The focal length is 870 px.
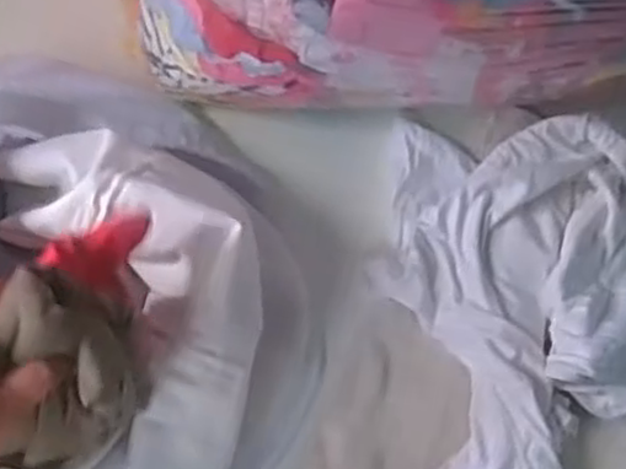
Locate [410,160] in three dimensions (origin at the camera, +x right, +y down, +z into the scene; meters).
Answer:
(0.082, -0.064, 0.772)

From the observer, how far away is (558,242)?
0.74 m

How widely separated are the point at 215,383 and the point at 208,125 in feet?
0.81

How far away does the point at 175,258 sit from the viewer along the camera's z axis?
63.5cm

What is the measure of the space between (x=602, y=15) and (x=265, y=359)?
1.170 feet

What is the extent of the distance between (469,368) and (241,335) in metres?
0.21

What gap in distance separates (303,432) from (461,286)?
17.9 cm

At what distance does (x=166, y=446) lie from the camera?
600 millimetres

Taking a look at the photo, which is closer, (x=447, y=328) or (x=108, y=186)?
(x=108, y=186)

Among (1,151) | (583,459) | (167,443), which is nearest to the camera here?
(167,443)

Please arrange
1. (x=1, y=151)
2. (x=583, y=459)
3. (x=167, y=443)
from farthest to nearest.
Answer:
(x=583, y=459) > (x=1, y=151) > (x=167, y=443)

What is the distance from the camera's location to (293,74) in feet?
2.21

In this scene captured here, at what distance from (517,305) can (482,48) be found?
0.22 m

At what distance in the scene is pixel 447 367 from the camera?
73.4 centimetres

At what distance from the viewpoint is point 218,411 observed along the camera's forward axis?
2.014 ft

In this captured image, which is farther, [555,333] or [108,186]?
[555,333]

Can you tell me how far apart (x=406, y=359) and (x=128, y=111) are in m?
0.31

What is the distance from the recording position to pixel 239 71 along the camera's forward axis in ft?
2.23

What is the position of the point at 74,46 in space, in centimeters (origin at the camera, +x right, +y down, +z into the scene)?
(-24.6, -19.4, 88.7)

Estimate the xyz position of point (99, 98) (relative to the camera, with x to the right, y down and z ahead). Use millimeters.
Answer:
(-177, -112, 713)

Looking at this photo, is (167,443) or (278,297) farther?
(278,297)

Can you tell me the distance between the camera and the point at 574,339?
0.70m

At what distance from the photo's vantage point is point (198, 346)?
0.61 m
